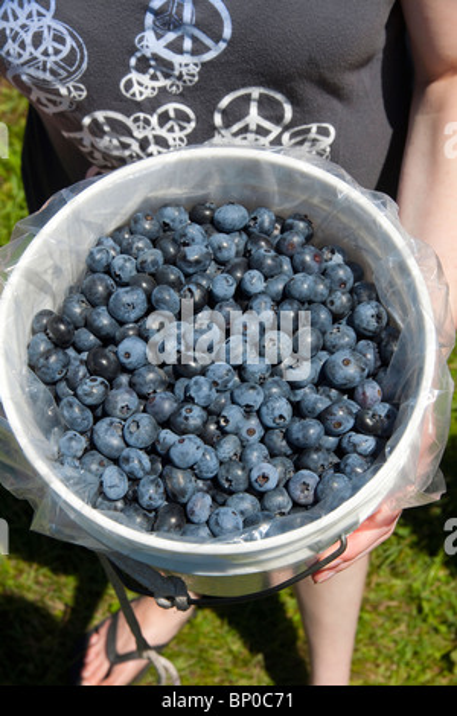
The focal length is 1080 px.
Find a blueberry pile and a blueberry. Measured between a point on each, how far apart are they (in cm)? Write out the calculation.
Blueberry pile: at (210, 396), depth ≈ 48.9 cm
Blueberry: at (346, 369), depth ≈ 48.5 cm
Gap across the image ≈ 6.3 cm
Depth gap = 48.9 - 48.5 = 0.4 cm
Total distance = √(gap across the image² + depth gap²) = √(6.3² + 0.4²) = 6.3 cm
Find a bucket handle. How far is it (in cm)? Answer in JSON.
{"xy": [178, 587], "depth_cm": 49.1}
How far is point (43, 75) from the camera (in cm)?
51.6
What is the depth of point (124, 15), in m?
0.502
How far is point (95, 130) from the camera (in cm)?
54.1
